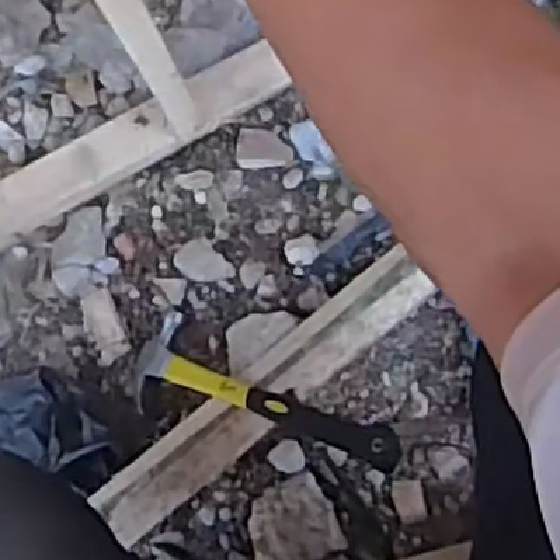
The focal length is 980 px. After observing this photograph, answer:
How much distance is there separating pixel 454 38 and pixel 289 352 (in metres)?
0.544

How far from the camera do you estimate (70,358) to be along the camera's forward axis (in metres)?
0.877

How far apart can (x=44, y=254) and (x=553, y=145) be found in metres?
0.672

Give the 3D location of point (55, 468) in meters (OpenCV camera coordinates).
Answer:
(-0.193, 0.161, 0.823)

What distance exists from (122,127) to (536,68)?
0.638 metres

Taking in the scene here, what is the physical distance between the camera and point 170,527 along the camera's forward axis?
2.768 feet

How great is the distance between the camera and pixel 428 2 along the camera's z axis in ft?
0.989

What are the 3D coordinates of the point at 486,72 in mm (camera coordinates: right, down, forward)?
(61, -62, 296)

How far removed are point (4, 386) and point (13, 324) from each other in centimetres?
6.6

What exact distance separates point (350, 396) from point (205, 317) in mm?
146

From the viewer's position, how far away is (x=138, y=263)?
892 mm

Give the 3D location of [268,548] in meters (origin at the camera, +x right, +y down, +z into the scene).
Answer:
(-0.010, 0.222, 0.807)

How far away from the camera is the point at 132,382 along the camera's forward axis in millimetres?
856

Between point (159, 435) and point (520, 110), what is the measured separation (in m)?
0.608

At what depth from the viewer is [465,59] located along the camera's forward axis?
299 mm

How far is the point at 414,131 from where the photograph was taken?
0.313 m

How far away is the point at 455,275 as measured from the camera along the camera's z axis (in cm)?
31.7

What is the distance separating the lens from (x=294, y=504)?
815mm
